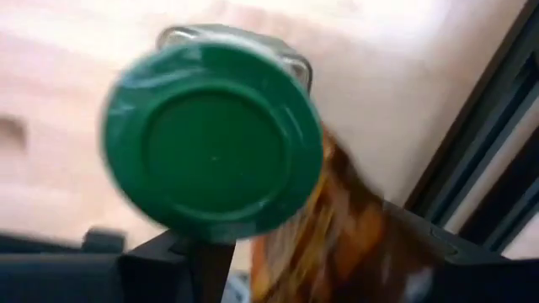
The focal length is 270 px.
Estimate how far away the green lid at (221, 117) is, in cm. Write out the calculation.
Physical size ≈ 4.3 cm
Edges: (174, 229), (250, 51)
Size in the image = √((250 - 174)² + (229 - 51)²) = 194 px
Distance = focal length · physical size / size in the image = 270 · 4.3 / 194 = 6.0 cm
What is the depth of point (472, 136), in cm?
15.7
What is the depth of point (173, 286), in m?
0.05
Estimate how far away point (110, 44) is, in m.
0.14
